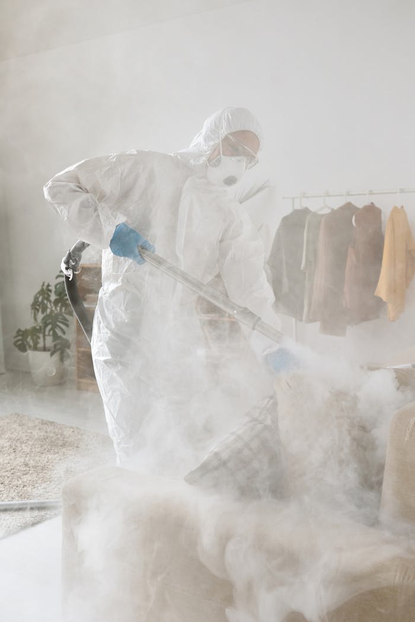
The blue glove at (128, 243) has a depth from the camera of 2.79 m.
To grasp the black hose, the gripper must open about 0.05 m.
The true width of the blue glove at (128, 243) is 0.11 m.
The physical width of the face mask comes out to 0.12 m.
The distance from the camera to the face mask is 2.90 m.
